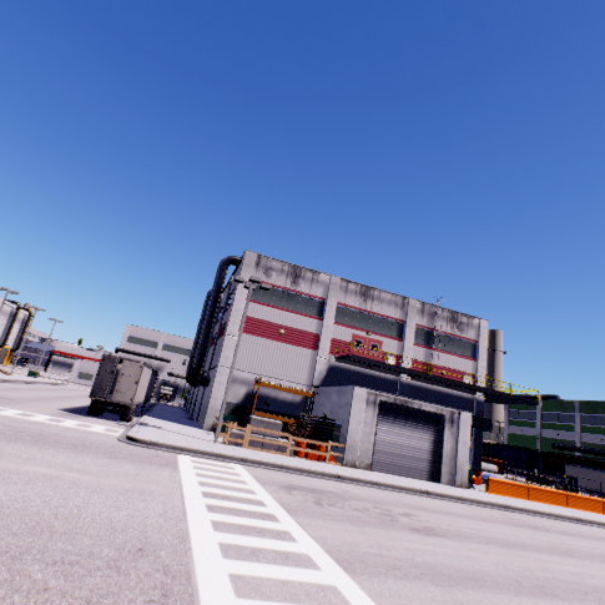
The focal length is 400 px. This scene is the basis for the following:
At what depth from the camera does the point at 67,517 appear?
7.25m

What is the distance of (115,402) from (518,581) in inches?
909

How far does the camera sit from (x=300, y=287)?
35165 mm

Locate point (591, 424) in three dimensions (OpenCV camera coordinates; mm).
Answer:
(49554, 21138, 71905)

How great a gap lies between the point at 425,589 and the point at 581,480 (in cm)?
6191

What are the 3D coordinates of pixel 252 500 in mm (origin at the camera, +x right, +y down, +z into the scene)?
(-1487, 5815, 11760)

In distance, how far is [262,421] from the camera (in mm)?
24034

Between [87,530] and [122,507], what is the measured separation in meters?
1.77

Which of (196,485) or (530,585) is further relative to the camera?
(196,485)

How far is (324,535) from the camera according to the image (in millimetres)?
9791

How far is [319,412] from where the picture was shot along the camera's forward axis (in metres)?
30.9

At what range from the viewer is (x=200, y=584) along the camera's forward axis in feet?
19.1

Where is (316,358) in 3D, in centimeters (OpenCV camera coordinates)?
(108, 485, 3421)

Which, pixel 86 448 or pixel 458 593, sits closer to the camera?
pixel 458 593

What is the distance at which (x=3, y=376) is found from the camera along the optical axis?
47.2 metres

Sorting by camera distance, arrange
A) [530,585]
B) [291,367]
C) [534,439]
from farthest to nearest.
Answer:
[534,439] > [291,367] > [530,585]

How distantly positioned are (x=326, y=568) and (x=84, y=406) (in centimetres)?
3087

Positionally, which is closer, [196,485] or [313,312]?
[196,485]

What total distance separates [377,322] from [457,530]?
2387 centimetres

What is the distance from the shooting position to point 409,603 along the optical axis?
690cm

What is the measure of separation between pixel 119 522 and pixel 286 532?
3.78 m

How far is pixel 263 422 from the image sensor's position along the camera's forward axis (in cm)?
2404

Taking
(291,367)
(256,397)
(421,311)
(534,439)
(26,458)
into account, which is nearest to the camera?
(26,458)
